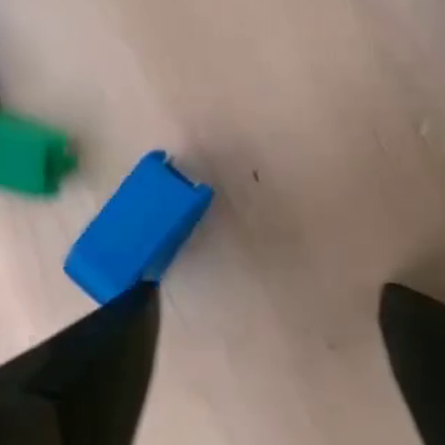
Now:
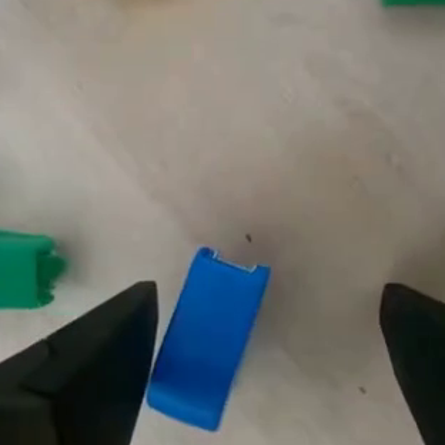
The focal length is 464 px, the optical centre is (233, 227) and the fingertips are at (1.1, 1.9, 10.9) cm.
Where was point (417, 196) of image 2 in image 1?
[435, 181]
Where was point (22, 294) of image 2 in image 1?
[29, 180]
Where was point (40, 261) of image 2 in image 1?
[50, 155]
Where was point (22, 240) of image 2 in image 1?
[35, 132]
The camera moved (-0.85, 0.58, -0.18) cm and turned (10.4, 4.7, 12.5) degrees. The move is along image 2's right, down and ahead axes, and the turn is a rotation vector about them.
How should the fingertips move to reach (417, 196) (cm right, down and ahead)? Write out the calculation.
Same point in image 1: (435, 181)
Lens distortion: small
With the camera's turn undone = (435, 181) rotated by (-10.4, -4.7, -12.5) degrees = (385, 228)
Disparity in x = 385 - 417 = -32 px
Pixels from centre = 385 - 233 = 152 px
Depth = (focal length * move right - pixels from centre * move ahead) / disparity = (464 * (-0.85) - 152 * (-0.18)) / (-32) = (-394.4 - (-27.36)) / (-32) = -367.04 / (-32) = 11.5 cm
Right of the camera = (x - centre x) * depth / focal length = (417 - 233) * 11.5 / 464 = 4.6 cm
Down from the camera = (y - centre y) * depth / focal length = (196 - 227) * 11.5 / 464 = -0.8 cm
Offset = (right, down, depth) - fingertips = (4.6, -0.8, 11.5) - (1.1, 1.9, 10.9) = (3.5, -2.7, 0.6) cm
Is that point where the fingertips would close? no
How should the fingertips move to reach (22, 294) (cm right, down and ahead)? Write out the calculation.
Same point in image 1: (29, 180)
Lens distortion: small
With the camera's turn undone = (29, 180) rotated by (-10.4, -4.7, -12.5) degrees = (-16, 315)
Disparity in x = -16 - 22 = -38 px
Pixels from centre = -16 - 233 = -249 px
Depth = (focal length * move right - pixels from centre * move ahead) / disparity = (464 * (-0.85) - (-249) * (-0.18)) / (-38) = (-394.4 - 44.82) / (-38) = -439.22 / (-38) = 11.6 cm
Right of the camera = (x - centre x) * depth / focal length = (22 - 233) * 11.6 / 464 = -5.3 cm
Down from the camera = (y - centre y) * depth / focal length = (294 - 227) * 11.6 / 464 = 1.7 cm
Offset = (right, down, depth) - fingertips = (-5.3, 1.7, 11.6) - (1.1, 1.9, 10.9) = (-6.4, -0.2, 0.7) cm
Is that point where the fingertips would close? no
